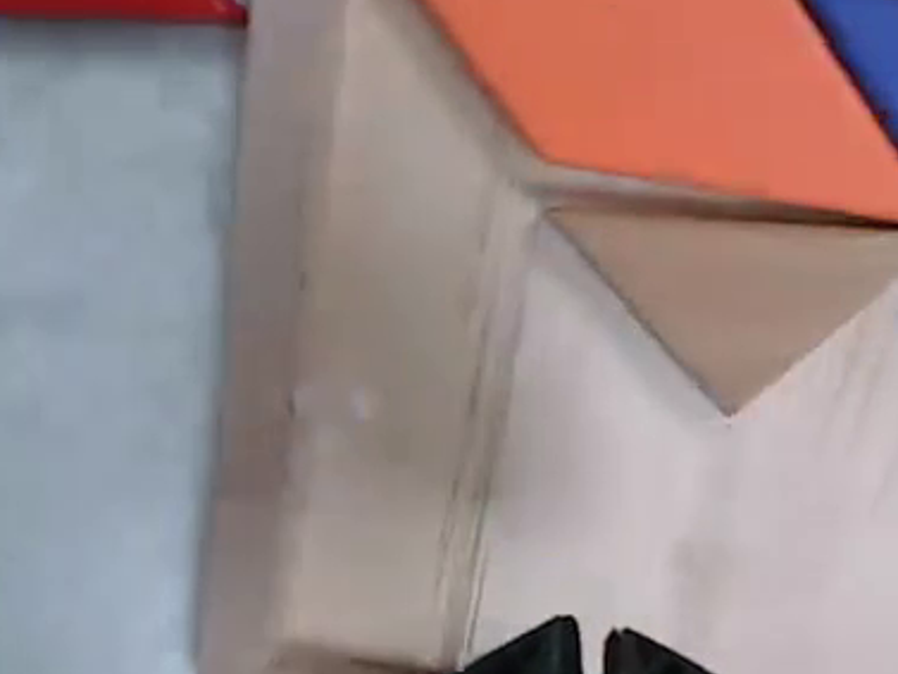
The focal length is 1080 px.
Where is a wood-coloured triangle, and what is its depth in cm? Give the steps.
Pixel: (741, 298)
Opposite edges: (731, 413), (744, 223)
Apparent size = √((744 − 731)² + (413 − 223)²) = 190 px
Real size ≈ 2.6 cm
Distance from the camera = focal length × real size ÷ apparent size = 1080 × 2.6 ÷ 190 = 14.8 cm
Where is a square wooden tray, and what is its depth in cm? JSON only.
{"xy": [465, 453], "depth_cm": 15.7}
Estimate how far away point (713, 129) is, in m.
0.139
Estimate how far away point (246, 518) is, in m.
0.157
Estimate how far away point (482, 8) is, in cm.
13.6
